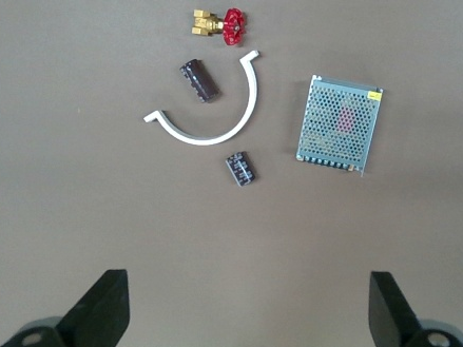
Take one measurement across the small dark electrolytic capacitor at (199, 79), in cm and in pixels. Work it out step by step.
Physical size ≈ 6.2 cm
Opposite edges: (188, 62), (212, 98)
Apparent size = √((212 − 188)² + (98 − 62)²) = 43 px
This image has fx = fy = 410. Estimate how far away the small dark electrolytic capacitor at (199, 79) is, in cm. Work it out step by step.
Distance from the camera = focal length × physical size / apparent size = 410 × 6.2 / 43 = 59.1 cm
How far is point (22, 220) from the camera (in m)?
0.69
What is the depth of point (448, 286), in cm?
65.4
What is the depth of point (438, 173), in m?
0.62
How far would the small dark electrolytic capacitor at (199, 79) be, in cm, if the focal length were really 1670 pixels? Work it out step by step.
Distance from the camera = focal length × physical size / apparent size = 1670 × 6.2 / 43 = 240.8 cm
